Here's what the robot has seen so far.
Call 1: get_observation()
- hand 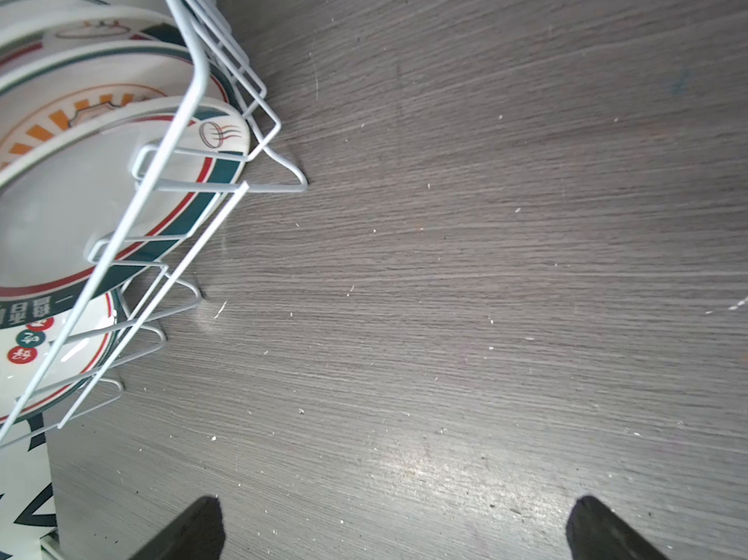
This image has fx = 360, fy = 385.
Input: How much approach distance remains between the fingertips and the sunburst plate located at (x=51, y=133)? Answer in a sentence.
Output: I'd say 10cm.
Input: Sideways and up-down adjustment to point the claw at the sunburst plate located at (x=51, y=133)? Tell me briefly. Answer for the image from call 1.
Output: Just 15cm left and 8cm up.
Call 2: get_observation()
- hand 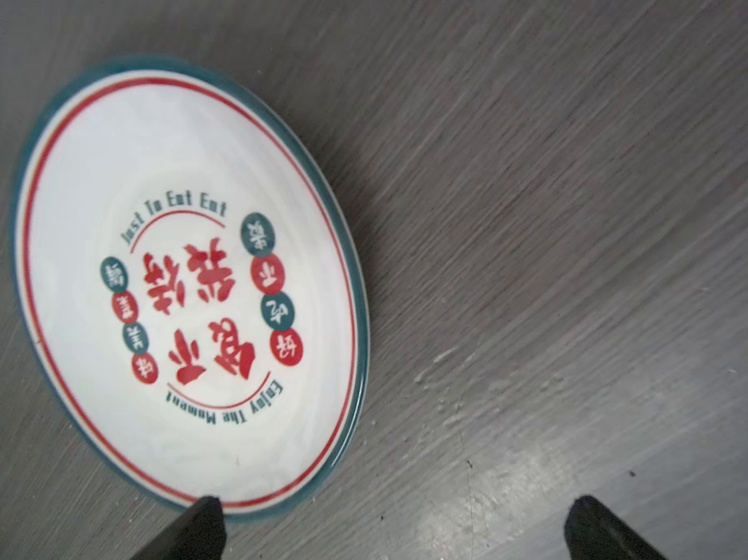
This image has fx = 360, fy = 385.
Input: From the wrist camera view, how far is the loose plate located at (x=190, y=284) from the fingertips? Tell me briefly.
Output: Around 15cm to the loose plate located at (x=190, y=284).
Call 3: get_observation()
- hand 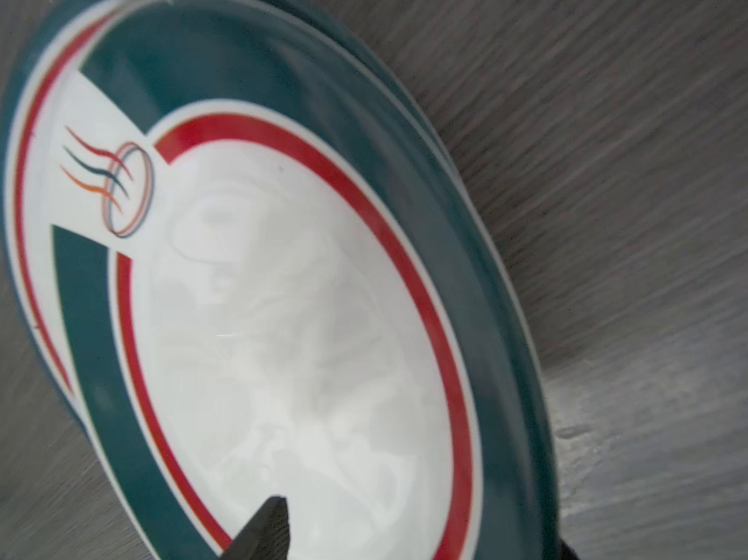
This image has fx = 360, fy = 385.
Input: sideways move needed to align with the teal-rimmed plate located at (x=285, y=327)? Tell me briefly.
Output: For the teal-rimmed plate located at (x=285, y=327): 4cm left.
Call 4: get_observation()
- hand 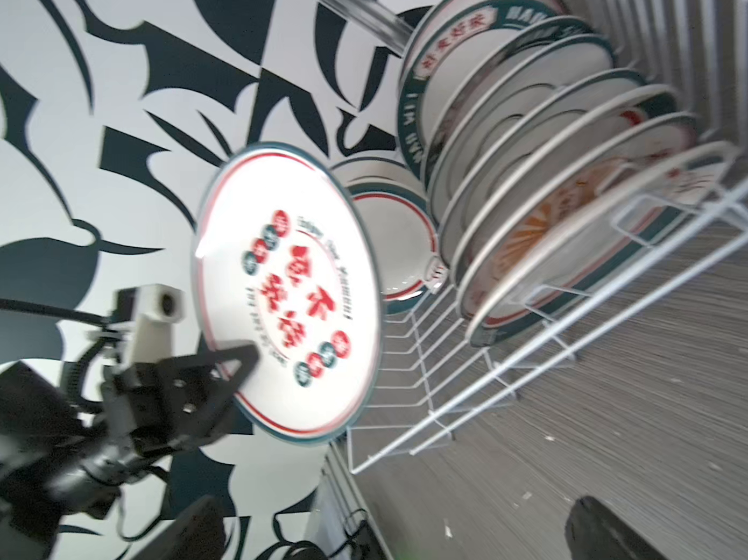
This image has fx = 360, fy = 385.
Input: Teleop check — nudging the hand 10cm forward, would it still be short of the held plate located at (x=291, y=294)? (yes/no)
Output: yes
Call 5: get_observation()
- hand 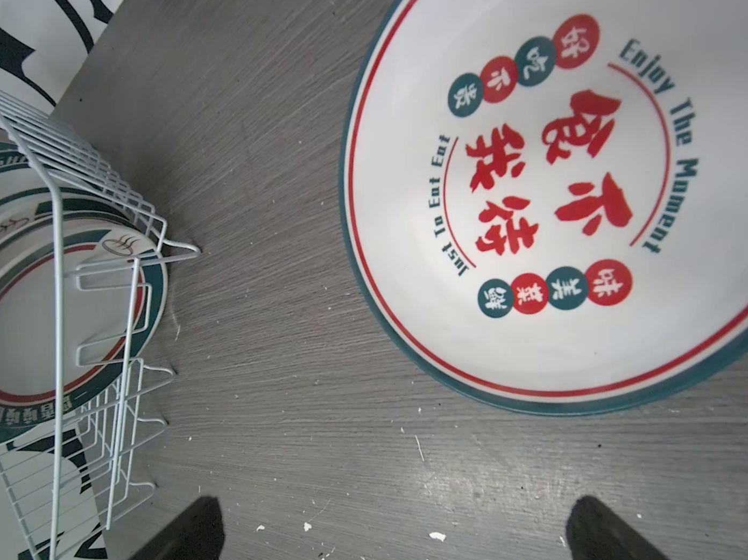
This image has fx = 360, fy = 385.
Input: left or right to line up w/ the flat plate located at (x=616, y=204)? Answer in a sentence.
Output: I'm going with right.
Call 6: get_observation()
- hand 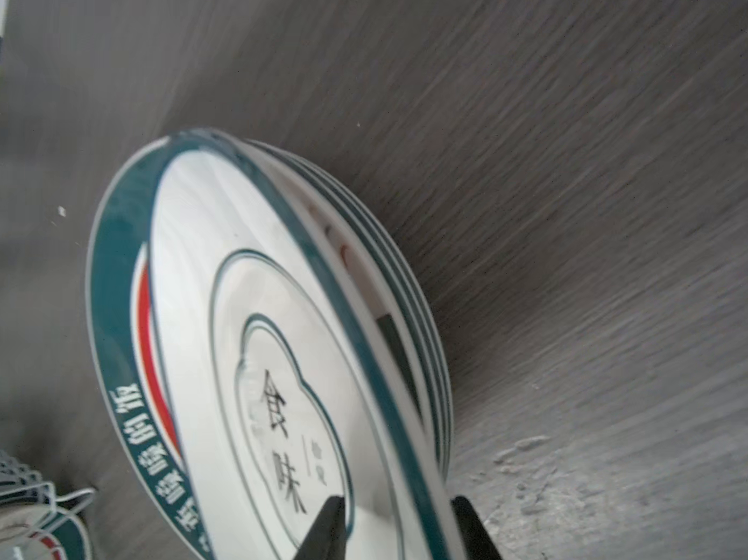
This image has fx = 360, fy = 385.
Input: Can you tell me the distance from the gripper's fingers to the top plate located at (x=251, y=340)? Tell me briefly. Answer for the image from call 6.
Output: Something like 10cm.
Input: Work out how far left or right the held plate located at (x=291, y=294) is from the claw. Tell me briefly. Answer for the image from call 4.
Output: Looks like 9cm left.
